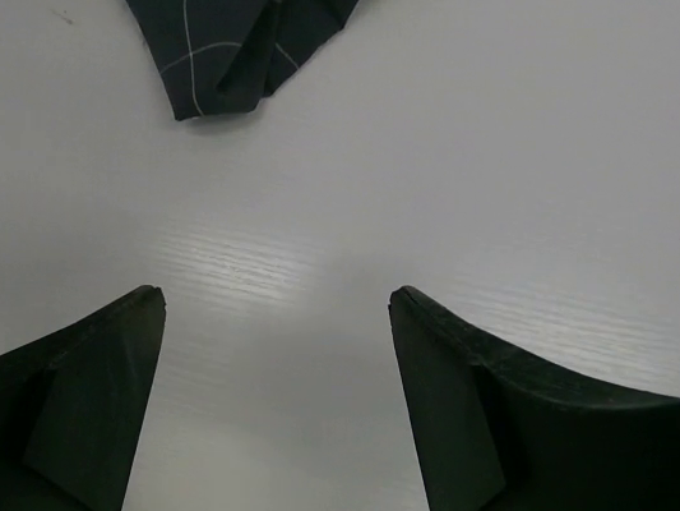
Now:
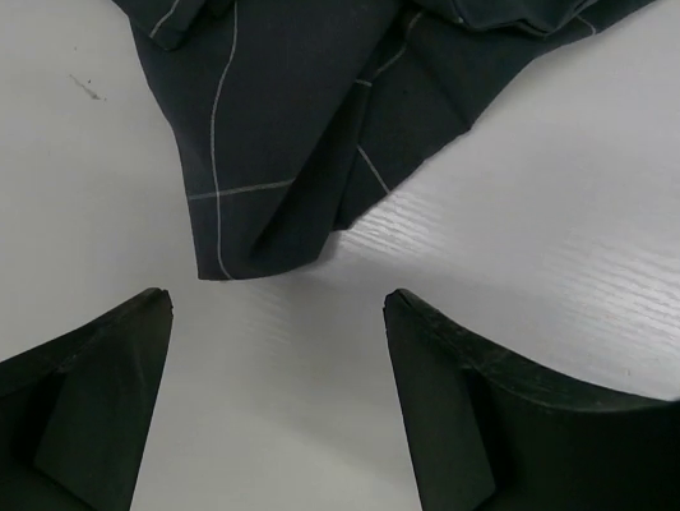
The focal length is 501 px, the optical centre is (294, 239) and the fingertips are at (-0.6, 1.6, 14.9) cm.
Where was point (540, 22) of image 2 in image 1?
out of view
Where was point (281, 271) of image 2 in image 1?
[234, 111]
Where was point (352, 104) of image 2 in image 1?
[271, 11]
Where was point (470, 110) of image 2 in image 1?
[342, 15]
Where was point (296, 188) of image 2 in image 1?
[242, 54]
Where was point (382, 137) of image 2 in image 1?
[290, 37]
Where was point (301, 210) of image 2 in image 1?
[244, 77]
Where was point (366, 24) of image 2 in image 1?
out of view
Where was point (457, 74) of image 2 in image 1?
out of view
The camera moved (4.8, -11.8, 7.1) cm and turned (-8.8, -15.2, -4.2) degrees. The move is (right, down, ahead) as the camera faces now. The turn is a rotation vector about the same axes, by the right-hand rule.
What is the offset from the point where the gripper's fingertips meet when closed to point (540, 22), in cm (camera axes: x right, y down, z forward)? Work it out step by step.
Same point in image 1: out of view, so can't triangulate
Depth by eye ~ 15.0 cm
Right of the camera ~ 7.5 cm
Down from the camera ~ -6.6 cm
Offset = (right, down, depth) - fingertips = (7.5, -6.6, 15.0) - (-0.6, 1.6, 14.9) = (8.1, -8.2, 0.1) cm
Between the fingers? no
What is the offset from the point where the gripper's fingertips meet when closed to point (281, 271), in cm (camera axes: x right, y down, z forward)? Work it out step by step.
Same point in image 1: (234, 111)
Lens distortion: small
With the camera's turn undone = (234, 111) rotated by (8.8, 15.2, 4.2) degrees = (381, 24)
Disparity in y = 24 - 271 = -247 px
Pixels from centre = 24 - 239 = -215 px
Depth = (focal length * move down - pixels from centre * move ahead) / disparity = (501 * (-11.8) - (-215) * 7.1) / (-247) = (-5911.8 - (-1526.5)) / (-247) = -4385.3 / (-247) = 17.8 cm
Right of the camera = (x - centre x) * depth / focal length = (281 - 294) * 17.8 / 501 = -0.5 cm
Down from the camera = (y - centre y) * depth / focal length = (271 - 239) * 17.8 / 501 = 1.1 cm
Offset = (right, down, depth) - fingertips = (-0.5, 1.1, 17.8) - (-0.6, 1.6, 14.9) = (0.1, -0.5, 2.9) cm
Between the fingers? no
